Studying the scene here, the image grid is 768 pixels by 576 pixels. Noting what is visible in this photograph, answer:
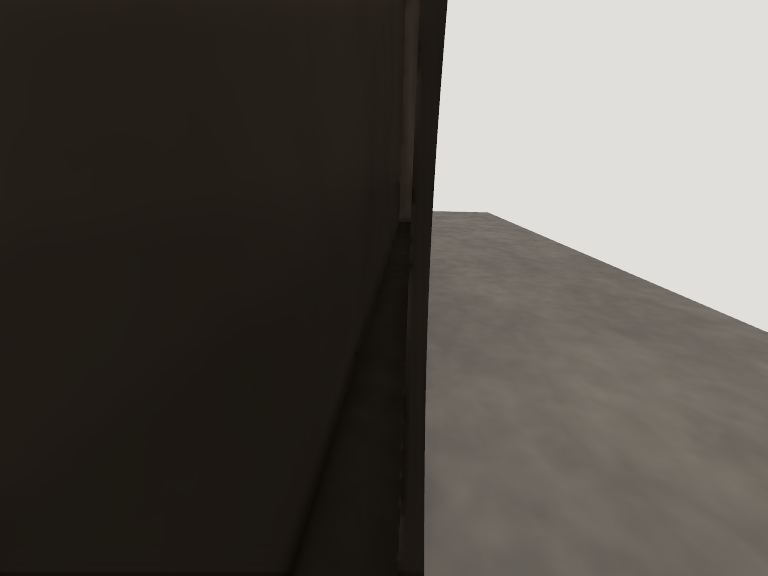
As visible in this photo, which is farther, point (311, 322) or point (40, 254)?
point (311, 322)

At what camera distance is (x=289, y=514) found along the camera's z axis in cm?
23.5

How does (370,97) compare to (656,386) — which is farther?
(370,97)

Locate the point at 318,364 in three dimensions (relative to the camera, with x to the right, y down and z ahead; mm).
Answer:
(-60, 70, 298)

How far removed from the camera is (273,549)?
20.8cm

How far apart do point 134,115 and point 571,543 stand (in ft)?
1.251

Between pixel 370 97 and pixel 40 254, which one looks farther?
pixel 370 97

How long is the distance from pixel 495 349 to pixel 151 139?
56.0cm

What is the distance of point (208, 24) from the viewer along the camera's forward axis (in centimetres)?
12.2

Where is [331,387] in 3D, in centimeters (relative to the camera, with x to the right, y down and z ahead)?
(-5.7, 10.9, 35.5)

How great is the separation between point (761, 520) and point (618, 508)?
0.393ft

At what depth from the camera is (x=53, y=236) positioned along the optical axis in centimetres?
7.2

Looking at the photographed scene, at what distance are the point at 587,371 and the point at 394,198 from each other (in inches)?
46.40

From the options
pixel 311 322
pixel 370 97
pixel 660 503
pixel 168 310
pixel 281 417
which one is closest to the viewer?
pixel 168 310

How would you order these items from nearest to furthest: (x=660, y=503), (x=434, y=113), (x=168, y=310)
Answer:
(x=434, y=113) → (x=168, y=310) → (x=660, y=503)

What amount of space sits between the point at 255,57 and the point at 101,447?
17.2 cm

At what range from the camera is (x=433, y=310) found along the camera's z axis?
734mm

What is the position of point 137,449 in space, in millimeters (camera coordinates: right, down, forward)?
(-74, 48, 97)

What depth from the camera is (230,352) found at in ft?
0.482

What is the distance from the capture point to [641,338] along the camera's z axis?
61.7cm

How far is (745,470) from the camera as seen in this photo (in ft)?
1.099

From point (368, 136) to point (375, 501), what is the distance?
1.743 feet

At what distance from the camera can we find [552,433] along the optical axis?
38.0 centimetres
